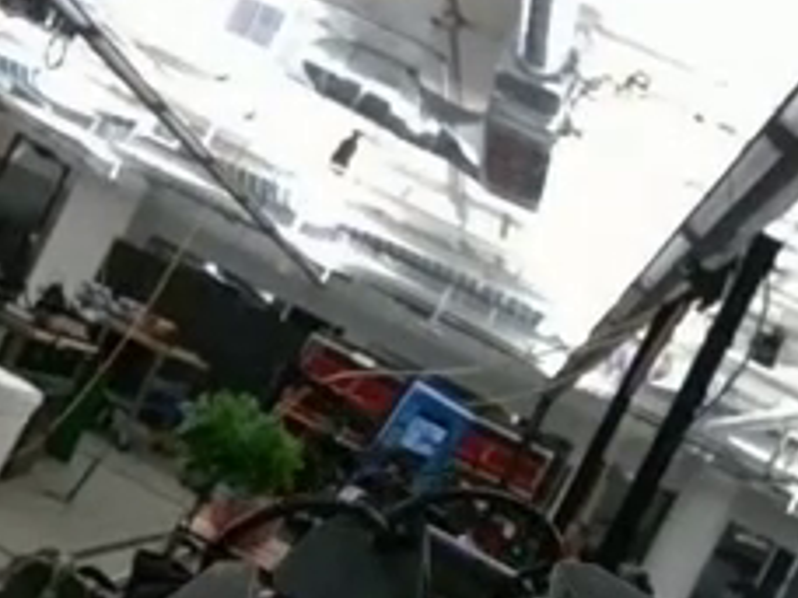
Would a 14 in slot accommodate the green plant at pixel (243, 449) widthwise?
yes
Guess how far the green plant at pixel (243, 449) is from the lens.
~2027 mm
